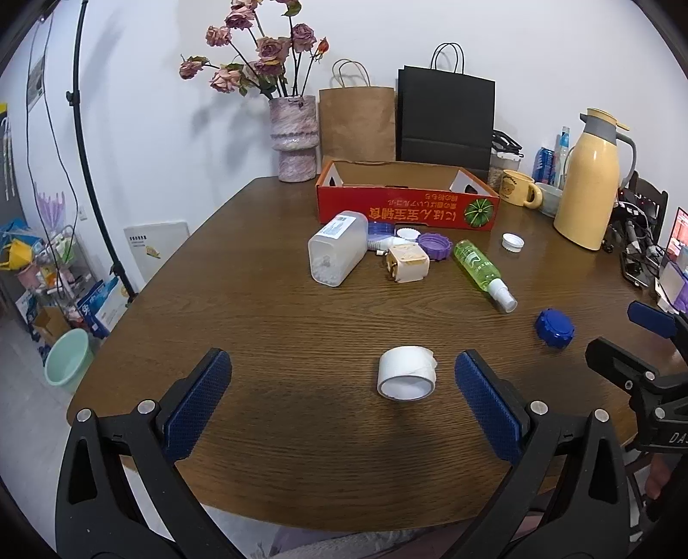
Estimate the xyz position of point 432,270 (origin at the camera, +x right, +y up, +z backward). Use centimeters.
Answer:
(12.0, 0.3, -33.8)

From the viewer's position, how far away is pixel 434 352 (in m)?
0.231

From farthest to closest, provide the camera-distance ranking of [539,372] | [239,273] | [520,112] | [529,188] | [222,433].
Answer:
1. [520,112]
2. [529,188]
3. [239,273]
4. [539,372]
5. [222,433]

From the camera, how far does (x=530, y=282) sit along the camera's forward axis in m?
0.310

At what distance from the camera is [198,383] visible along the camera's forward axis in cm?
7.5

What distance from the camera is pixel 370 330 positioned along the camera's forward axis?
258mm

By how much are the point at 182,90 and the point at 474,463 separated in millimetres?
1069

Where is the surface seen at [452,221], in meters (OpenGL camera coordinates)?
(0.193, 0.089, -0.431)

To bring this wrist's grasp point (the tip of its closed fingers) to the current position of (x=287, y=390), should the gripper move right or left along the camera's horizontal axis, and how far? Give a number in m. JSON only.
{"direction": "left", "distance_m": 0.046}

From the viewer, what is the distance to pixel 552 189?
0.534 meters

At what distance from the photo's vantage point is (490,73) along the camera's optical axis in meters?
0.522

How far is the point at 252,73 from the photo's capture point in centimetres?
51.7

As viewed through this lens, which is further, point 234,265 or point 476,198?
point 476,198

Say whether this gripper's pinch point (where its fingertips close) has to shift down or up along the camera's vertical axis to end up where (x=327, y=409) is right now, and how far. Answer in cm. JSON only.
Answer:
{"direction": "down", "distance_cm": 7.3}

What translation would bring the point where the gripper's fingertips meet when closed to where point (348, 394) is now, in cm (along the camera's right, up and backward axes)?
(0.6, -6.5, -7.0)

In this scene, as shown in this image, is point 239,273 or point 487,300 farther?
point 239,273

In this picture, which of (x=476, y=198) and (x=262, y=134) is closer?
(x=476, y=198)

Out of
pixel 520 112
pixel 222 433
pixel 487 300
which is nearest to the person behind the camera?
pixel 222 433

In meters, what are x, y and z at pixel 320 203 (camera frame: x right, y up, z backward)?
(-0.035, 0.114, -0.429)

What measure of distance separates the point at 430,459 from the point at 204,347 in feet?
0.755

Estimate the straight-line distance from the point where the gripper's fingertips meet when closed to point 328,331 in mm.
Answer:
130

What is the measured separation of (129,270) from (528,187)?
168.0 centimetres

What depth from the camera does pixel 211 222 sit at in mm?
491

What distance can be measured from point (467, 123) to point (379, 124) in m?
0.231

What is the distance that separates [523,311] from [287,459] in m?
0.295

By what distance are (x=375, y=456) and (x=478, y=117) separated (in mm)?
723

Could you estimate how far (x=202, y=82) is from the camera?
0.590m
